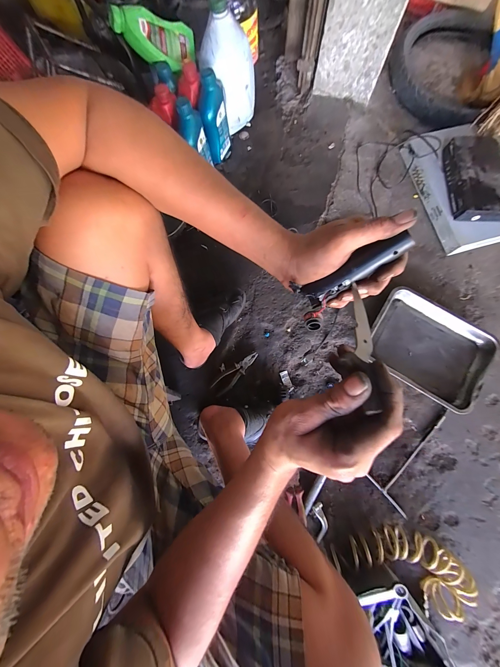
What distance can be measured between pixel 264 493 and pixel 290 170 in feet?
3.228

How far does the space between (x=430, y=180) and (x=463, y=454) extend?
0.871 m

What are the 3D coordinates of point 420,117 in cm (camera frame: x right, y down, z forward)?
(62.0, -78.5, 89.6)

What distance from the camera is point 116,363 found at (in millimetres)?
368

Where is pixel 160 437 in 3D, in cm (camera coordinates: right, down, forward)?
(-16.0, 18.6, 44.2)

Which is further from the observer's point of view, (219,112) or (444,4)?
(444,4)

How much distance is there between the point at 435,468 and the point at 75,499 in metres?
0.878

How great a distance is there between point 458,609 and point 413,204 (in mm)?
1167

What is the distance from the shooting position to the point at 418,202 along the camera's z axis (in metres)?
0.864

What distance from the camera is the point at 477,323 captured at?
2.549 ft

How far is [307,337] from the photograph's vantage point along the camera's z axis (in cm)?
77.0

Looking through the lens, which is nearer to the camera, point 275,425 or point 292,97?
point 275,425

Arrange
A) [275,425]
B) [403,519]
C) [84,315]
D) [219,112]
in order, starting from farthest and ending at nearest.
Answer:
[219,112]
[403,519]
[84,315]
[275,425]

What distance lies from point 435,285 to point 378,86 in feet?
2.654

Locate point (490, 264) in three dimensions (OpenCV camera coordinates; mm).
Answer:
(802, -229, 823)

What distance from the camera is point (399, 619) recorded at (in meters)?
0.602

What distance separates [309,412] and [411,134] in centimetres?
112.0

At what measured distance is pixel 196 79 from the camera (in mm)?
732

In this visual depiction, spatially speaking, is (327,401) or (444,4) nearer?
(327,401)

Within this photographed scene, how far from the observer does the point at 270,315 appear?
78.6 cm

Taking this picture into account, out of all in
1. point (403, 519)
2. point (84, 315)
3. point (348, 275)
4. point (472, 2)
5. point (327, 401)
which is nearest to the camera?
point (327, 401)

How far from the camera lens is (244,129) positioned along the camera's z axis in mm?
943

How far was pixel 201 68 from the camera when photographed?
744mm
